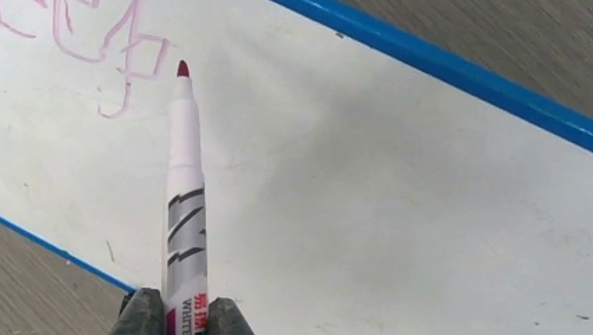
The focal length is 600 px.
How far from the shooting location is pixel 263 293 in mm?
273

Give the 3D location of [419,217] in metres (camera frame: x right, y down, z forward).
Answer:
(0.040, 0.017, 0.207)

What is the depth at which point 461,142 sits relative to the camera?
0.591 feet

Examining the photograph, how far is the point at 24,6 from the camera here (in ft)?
0.66

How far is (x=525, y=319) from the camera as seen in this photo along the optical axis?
0.22 meters

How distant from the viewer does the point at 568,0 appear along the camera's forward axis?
0.34 metres

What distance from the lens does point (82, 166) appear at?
253 mm

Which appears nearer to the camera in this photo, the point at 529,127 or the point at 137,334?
the point at 137,334

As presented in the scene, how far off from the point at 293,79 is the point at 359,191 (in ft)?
0.15

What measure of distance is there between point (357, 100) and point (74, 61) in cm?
10.2

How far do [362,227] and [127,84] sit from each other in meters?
0.10

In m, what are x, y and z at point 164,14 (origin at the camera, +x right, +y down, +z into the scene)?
(-0.040, -0.046, 0.183)

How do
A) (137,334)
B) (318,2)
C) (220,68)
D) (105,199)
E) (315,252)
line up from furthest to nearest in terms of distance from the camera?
1. (105,199)
2. (315,252)
3. (220,68)
4. (318,2)
5. (137,334)

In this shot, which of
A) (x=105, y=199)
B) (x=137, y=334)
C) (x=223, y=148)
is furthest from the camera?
(x=105, y=199)

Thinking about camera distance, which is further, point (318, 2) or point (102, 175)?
point (102, 175)

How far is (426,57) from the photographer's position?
0.17 metres

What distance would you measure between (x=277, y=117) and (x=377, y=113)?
32 mm

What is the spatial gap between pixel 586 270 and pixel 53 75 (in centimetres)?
19.2

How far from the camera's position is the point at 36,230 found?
0.31 m

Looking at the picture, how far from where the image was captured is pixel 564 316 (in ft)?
0.70

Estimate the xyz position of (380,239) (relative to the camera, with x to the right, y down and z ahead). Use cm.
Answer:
(2.9, 2.6, 22.2)

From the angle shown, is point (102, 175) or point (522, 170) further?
point (102, 175)

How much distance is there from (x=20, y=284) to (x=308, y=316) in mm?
185
